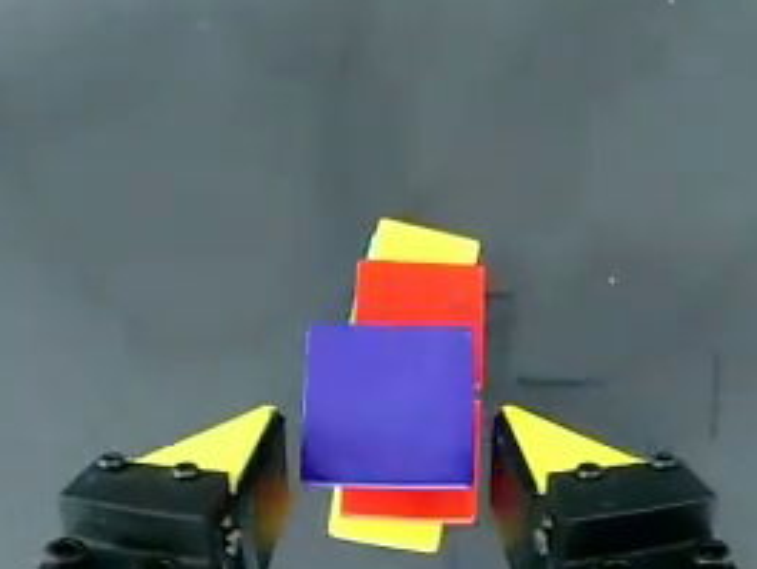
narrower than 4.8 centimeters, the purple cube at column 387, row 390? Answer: Yes
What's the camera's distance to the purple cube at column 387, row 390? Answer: 10.3 centimeters
